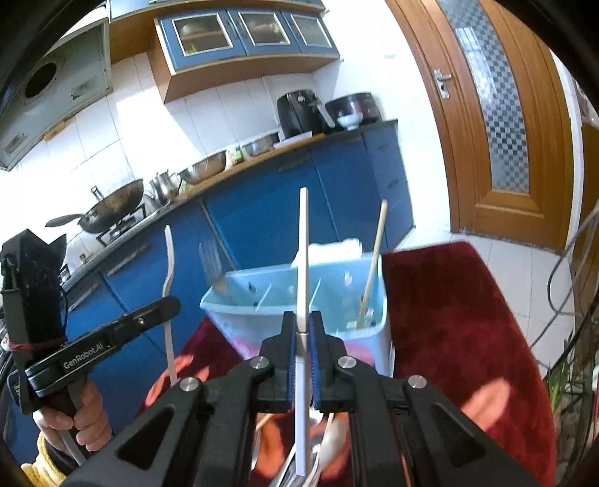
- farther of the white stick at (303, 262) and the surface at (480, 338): surface at (480, 338)
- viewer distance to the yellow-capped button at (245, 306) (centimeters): Not in the image.
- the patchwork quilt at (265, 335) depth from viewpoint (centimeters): No patchwork quilt visible.
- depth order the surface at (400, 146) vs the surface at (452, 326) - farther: surface at (400, 146)
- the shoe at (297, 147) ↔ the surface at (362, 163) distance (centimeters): Not in this picture.
